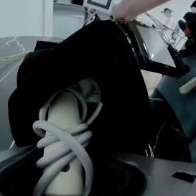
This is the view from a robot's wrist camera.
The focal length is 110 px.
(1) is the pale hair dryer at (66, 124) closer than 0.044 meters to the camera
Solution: no
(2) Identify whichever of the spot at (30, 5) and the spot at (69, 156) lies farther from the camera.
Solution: spot at (30, 5)
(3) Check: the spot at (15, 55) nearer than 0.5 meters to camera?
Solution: yes
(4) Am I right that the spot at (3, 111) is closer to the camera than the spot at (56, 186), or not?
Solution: no
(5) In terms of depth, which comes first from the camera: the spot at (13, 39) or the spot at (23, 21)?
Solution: spot at (13, 39)
